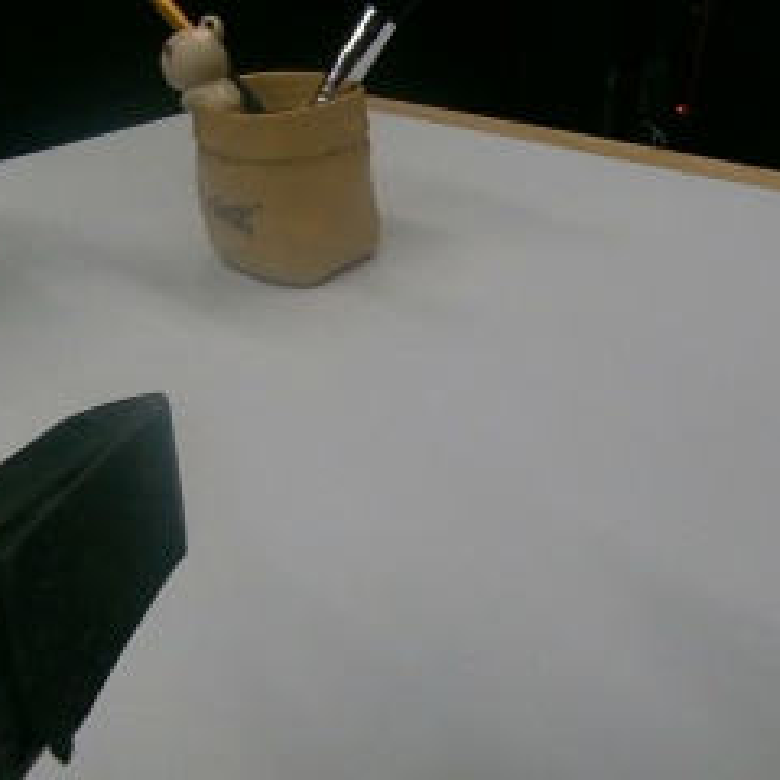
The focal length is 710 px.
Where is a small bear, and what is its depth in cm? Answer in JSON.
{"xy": [196, 66], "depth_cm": 28.7}
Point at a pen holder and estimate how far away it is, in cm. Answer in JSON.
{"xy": [287, 186], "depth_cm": 29.2}
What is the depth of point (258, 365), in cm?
26.8
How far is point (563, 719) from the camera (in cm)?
14.9
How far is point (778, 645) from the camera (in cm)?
16.1
